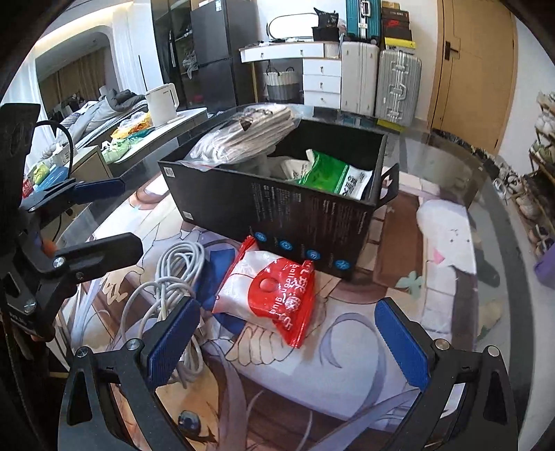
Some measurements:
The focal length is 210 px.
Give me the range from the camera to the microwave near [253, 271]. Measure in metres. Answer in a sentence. I can't see the microwave here.
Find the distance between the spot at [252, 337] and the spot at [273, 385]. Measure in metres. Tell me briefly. ~0.036 meters
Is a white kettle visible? Yes
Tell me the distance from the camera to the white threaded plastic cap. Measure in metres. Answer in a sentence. There isn't a white threaded plastic cap in this view.
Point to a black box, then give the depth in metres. [242, 204], 0.142 meters
